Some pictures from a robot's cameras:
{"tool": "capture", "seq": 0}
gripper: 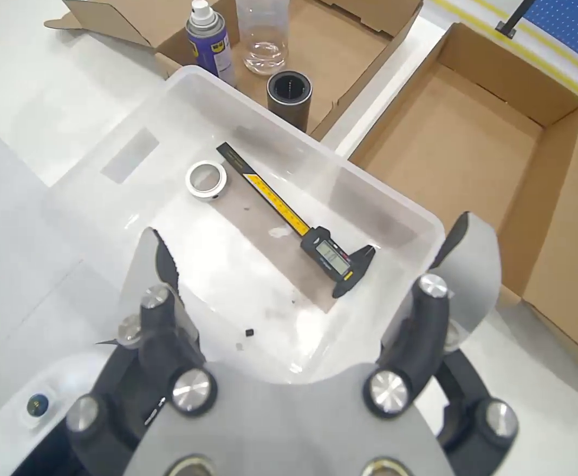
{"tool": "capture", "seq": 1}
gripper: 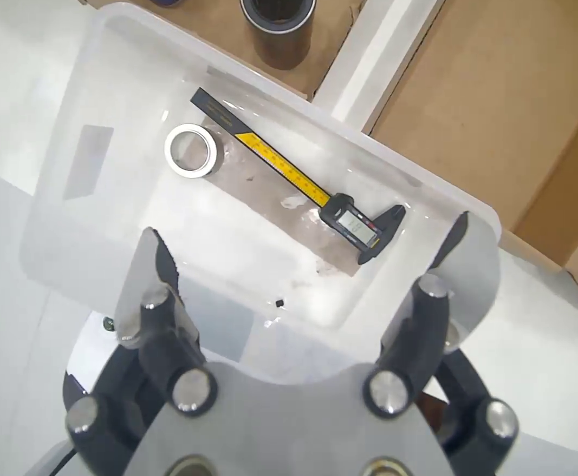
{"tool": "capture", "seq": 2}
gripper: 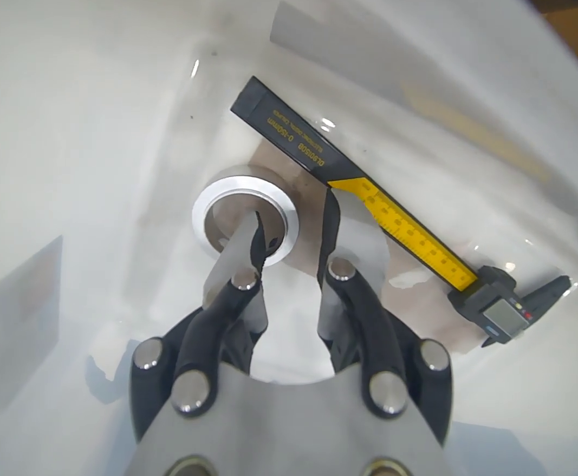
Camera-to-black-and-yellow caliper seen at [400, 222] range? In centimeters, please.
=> 12.6
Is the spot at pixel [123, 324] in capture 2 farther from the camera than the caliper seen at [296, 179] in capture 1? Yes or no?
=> no
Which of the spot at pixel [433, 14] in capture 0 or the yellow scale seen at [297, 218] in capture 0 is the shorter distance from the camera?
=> yellow scale seen at [297, 218] in capture 0
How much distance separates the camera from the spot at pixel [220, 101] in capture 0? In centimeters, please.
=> 26.5
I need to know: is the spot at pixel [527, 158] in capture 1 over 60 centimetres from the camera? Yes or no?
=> no
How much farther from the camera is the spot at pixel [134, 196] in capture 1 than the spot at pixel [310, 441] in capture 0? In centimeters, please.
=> 20.8
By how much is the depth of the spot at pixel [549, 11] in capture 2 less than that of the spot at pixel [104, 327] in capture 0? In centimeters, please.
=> 19.6
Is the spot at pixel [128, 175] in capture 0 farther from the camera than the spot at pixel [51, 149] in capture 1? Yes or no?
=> yes
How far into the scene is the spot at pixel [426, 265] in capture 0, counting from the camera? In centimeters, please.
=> 20.9
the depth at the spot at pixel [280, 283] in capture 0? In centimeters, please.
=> 29.5
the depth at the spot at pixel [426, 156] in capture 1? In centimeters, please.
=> 24.7
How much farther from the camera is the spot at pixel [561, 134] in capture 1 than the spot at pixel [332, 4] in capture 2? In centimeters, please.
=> 15.4
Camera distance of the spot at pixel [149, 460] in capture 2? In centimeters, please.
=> 5.1
